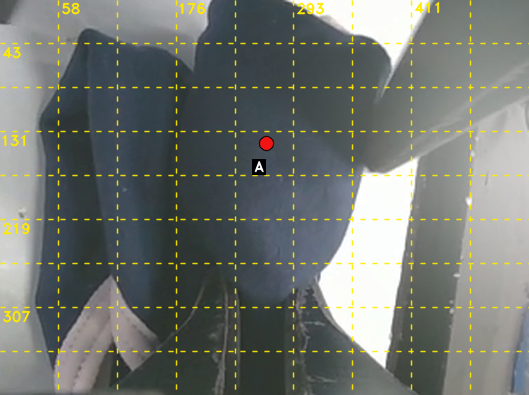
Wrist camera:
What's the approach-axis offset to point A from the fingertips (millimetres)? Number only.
5
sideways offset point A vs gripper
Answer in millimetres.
right 1
